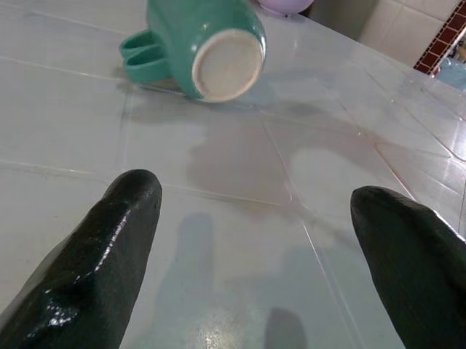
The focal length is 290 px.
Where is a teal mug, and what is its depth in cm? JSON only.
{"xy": [204, 43], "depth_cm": 19.0}
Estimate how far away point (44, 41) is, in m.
0.257
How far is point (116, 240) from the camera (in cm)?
6.6
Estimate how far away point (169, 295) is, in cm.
12.5
